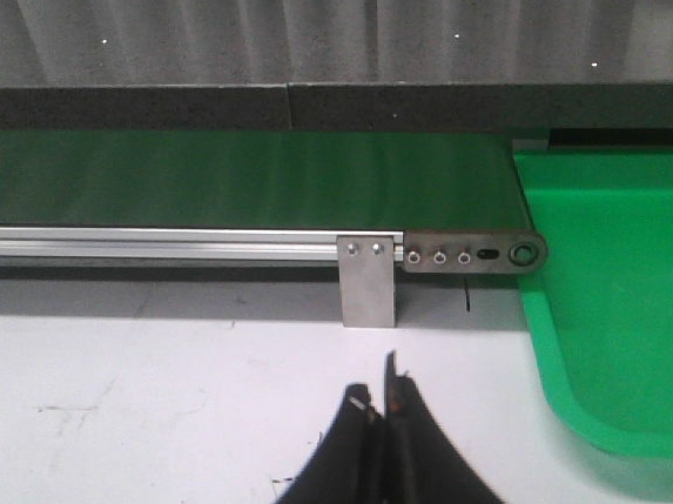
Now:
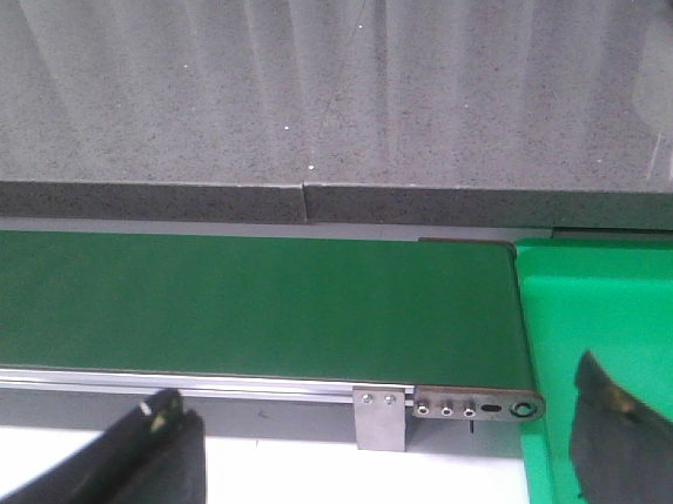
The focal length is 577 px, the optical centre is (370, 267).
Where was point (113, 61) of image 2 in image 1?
[101, 16]
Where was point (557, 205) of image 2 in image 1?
[553, 100]
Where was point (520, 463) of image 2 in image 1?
[523, 333]
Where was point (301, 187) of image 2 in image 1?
[285, 87]
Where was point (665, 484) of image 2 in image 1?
on the gripper
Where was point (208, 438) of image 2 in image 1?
[179, 320]
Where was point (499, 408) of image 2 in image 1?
[497, 253]
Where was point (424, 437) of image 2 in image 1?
[416, 316]
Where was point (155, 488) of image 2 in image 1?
on the gripper
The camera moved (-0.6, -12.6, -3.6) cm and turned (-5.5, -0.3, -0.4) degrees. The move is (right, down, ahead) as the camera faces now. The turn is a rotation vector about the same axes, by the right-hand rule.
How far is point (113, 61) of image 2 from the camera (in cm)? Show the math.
Same point in image 1: (101, 16)
Lens distortion: small
Corrected for the turn = (101, 16) rotated by (5.5, 0.3, 0.4) degrees = (94, -54)
Parallax in y = -54 - 61 = -115 px
Pixels from centre = -54 - 267 = -321 px
Depth = (focal length · move down - pixels from centre · move ahead) / parallax = (577 · (-12.6) - (-321) · (-3.6)) / (-115) = (-7270.2 - 1155.6) / (-115) = -8425.8 / (-115) = 73.3 cm
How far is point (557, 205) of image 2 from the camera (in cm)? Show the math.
Same point in image 1: (553, 100)
Lens distortion: small
Corrected for the turn = (553, 100) rotated by (5.5, 0.3, 0.4) degrees = (564, 39)
Parallax in y = 39 - 205 = -166 px
Pixels from centre = 39 - 267 = -228 px
Depth = (focal length · move down - pixels from centre · move ahead) / parallax = (577 · (-12.6) - (-228) · (-3.6)) / (-166) = (-7270.2 - 820.8) / (-166) = -8091 / (-166) = 48.7 cm
